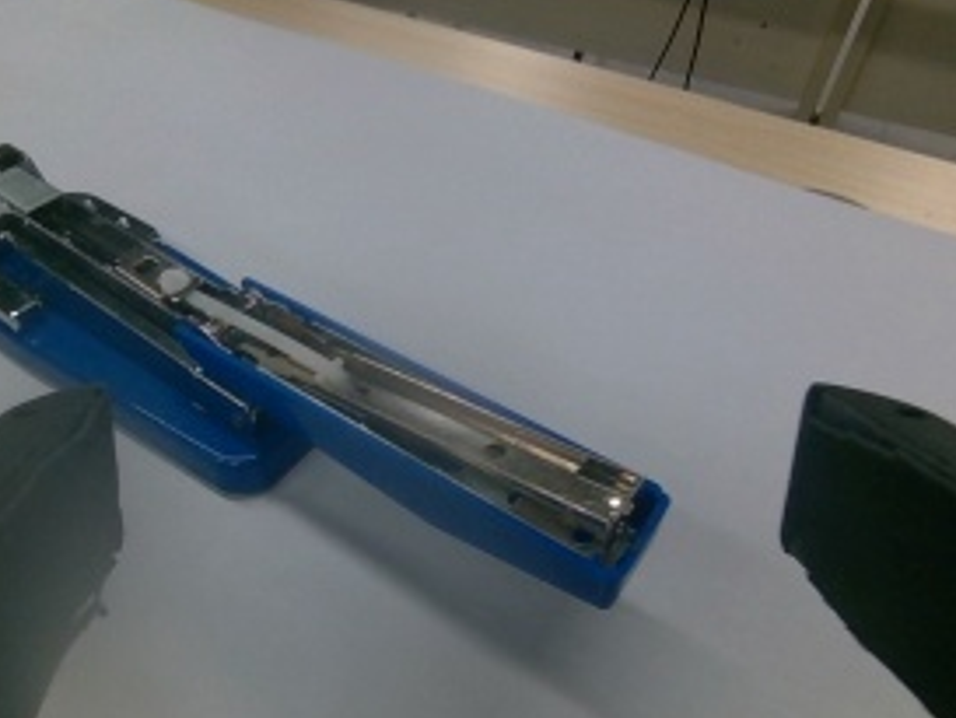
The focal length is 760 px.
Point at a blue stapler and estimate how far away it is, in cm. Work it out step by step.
Location: (243, 380)
Edges: (233, 492), (324, 318)
Apparent size = √((324 - 233)² + (492 - 318)²) = 196 px
True size ≈ 4.7 cm
Distance from the camera = focal length · true size / apparent size = 760 · 4.7 / 196 = 18.2 cm
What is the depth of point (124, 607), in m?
0.163
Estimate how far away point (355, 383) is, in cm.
16.5
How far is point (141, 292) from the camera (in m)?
0.193
